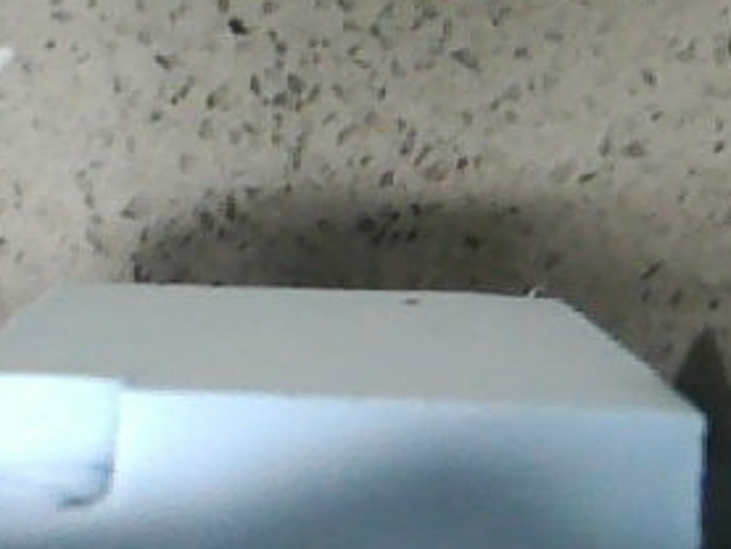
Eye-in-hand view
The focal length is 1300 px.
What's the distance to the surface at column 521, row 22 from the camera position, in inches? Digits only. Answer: 7.2
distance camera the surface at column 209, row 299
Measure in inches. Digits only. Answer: 5.1
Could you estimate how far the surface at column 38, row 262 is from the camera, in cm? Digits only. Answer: 17.7
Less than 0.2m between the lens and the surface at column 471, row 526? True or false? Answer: True.
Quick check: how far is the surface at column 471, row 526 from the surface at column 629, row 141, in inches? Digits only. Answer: 4.0
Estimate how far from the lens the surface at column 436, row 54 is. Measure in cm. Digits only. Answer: 18.1
